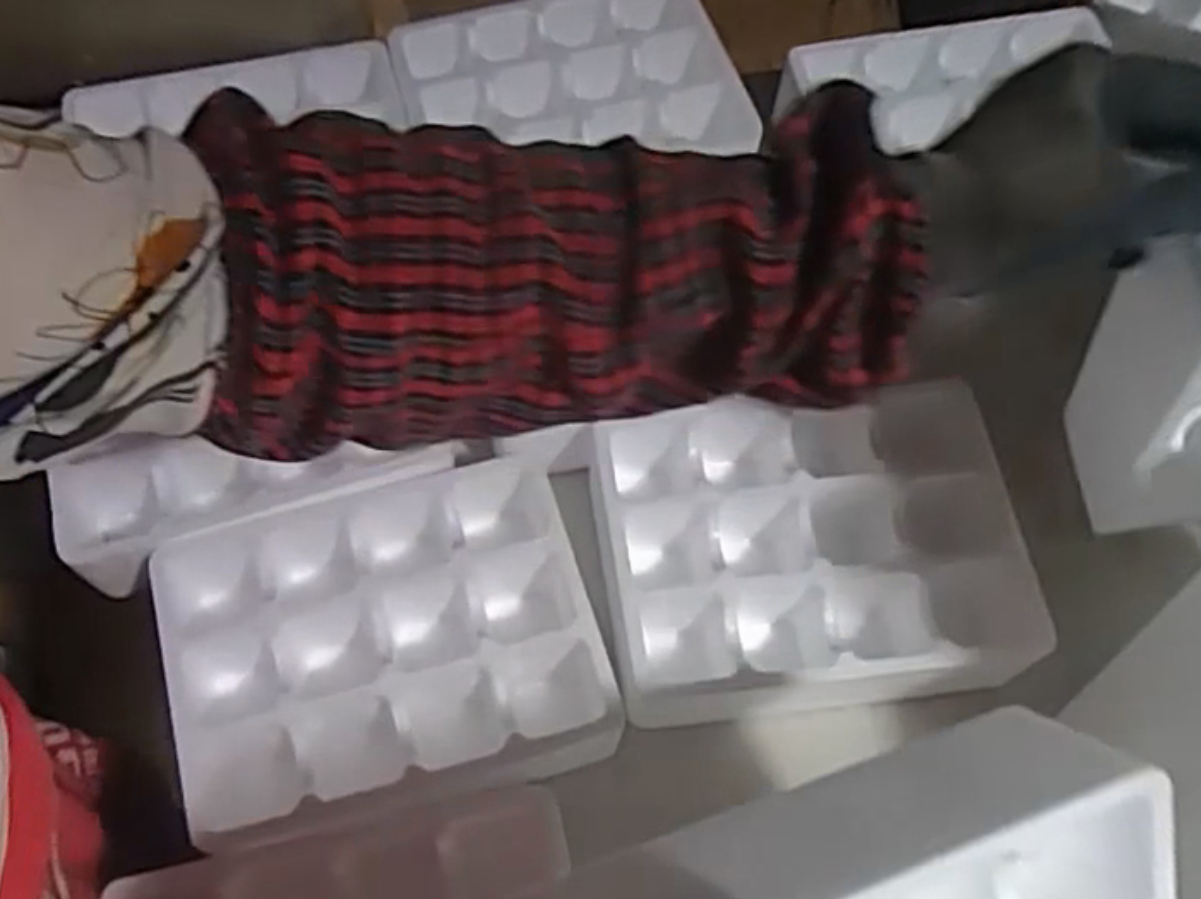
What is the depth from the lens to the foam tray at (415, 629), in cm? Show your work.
Edge pixels: (170, 714), (594, 611)
True size across the view ≈ 26.0 cm
Size in pixels = √((594 - 170)² + (714 - 611)²) = 436 px
Focal length ≈ 1070 px
Distance = focal length × true size / size in pixels = 1070 × 26.0 / 436 = 63.8 cm
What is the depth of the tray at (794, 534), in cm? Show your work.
Edge pixels: (605, 575), (1019, 525)
True size across the view ≈ 25.8 cm
Size in pixels = √((1019 - 605)² + (575 - 525)²) = 417 px
Distance = focal length × true size / size in pixels = 1070 × 25.8 / 417 = 66.2 cm
